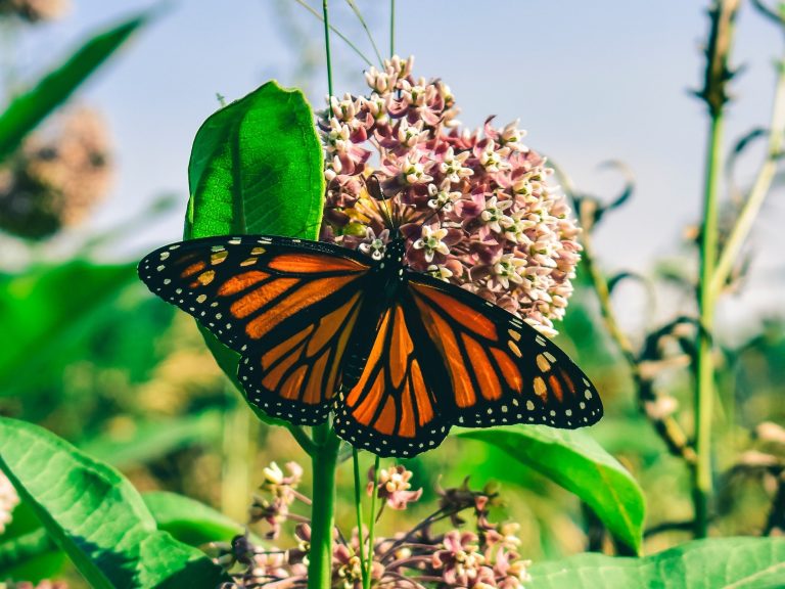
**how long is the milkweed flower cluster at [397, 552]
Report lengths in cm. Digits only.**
6.4

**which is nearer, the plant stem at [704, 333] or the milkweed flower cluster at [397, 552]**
milkweed flower cluster

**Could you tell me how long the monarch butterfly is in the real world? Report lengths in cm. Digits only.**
10.2

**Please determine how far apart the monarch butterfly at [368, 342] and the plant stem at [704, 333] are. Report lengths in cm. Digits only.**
10.0

